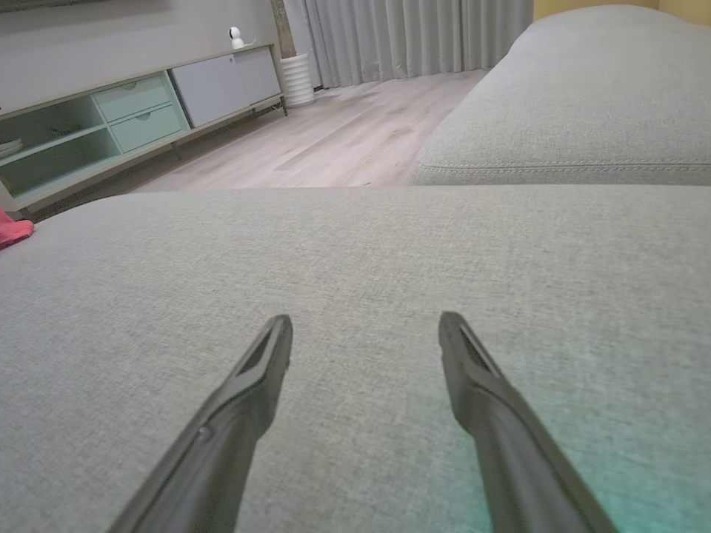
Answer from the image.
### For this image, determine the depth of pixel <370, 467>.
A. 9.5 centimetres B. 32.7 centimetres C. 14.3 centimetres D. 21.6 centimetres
A.

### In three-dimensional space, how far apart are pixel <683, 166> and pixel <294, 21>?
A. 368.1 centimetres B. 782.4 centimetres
A.

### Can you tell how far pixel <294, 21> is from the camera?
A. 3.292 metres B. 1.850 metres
A.

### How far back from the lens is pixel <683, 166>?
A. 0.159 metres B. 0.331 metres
B.

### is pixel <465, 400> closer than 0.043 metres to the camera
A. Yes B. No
B.

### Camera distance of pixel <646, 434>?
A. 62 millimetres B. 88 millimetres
B.

